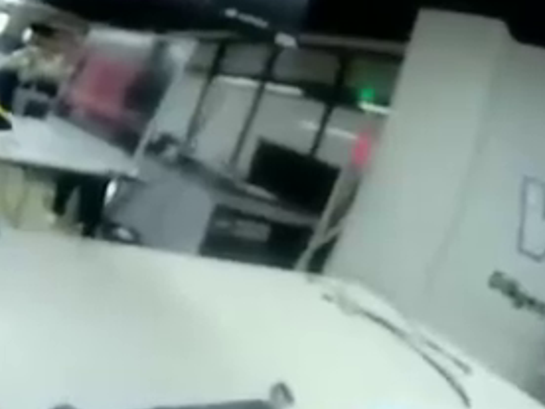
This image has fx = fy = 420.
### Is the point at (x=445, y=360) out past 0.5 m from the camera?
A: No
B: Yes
B

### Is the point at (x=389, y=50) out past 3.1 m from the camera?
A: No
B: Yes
B

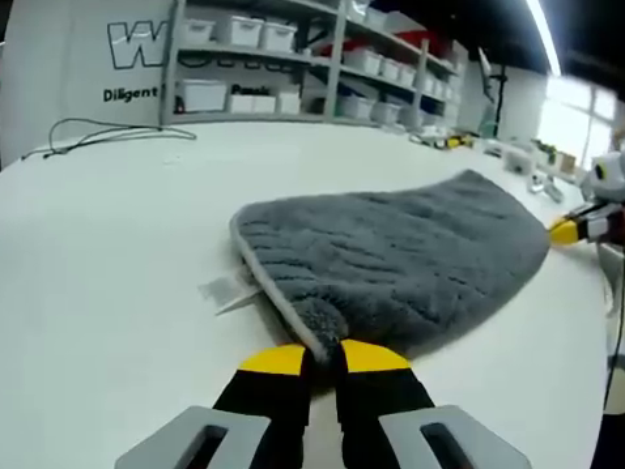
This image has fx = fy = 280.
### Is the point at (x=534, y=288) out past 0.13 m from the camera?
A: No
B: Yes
B

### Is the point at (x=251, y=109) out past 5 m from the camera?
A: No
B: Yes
A

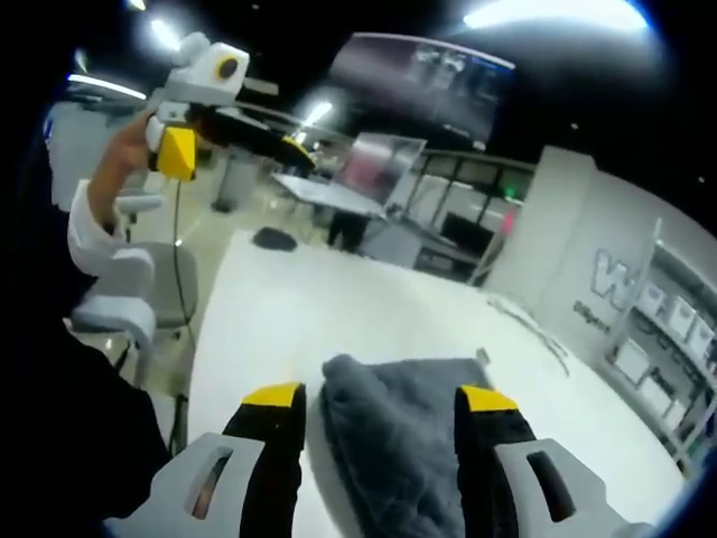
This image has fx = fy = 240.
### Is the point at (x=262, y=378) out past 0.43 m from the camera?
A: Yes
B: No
B

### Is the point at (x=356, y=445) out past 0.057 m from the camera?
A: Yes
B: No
A

